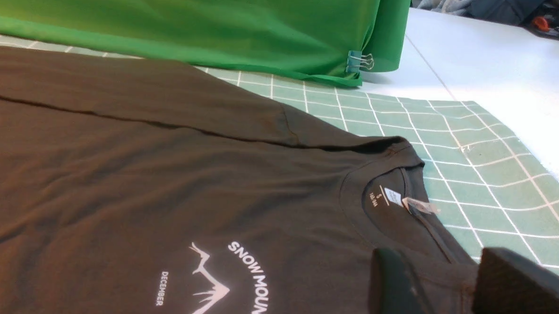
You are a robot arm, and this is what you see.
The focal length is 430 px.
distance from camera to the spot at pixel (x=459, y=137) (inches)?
22.4 in.

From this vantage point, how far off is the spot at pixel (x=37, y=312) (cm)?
26.6 cm.

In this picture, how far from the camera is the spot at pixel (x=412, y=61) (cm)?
83.5 cm.

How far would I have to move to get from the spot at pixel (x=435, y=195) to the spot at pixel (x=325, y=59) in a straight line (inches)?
11.7 in.

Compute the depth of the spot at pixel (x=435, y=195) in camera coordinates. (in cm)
45.3 cm.

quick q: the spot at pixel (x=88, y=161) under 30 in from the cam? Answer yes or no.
Yes.

